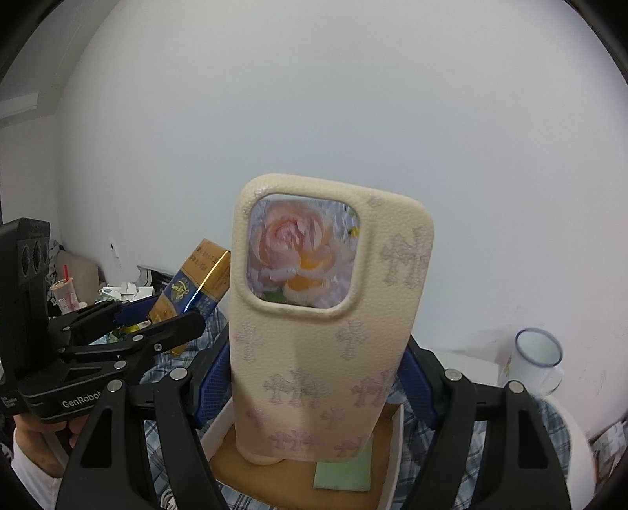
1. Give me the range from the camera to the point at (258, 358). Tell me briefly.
Its depth is about 0.087m.
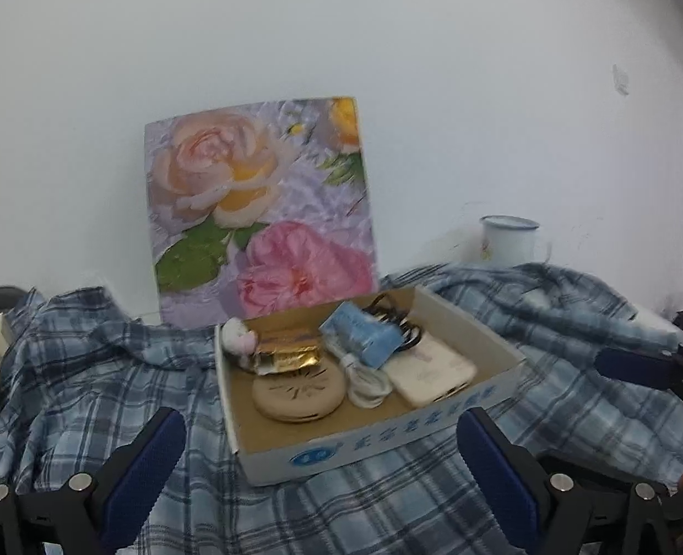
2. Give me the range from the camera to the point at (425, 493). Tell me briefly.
Its depth is about 0.185m.
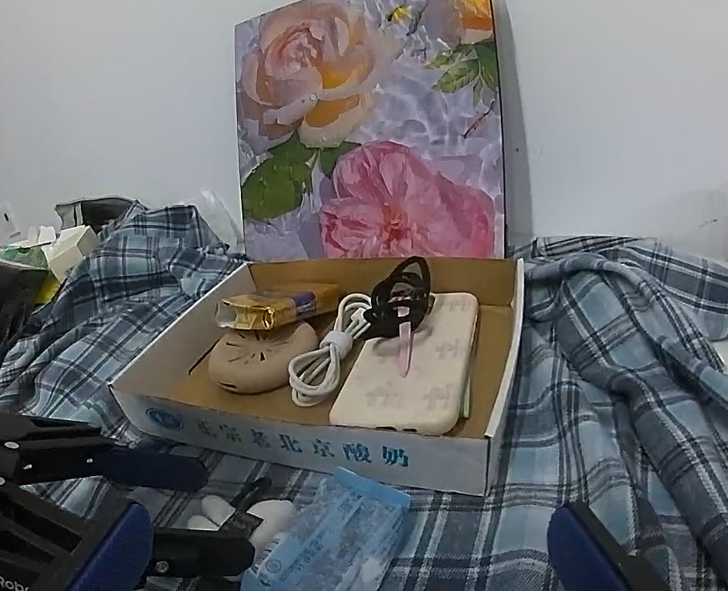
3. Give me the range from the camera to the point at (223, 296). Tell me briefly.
Its depth is about 0.387m.
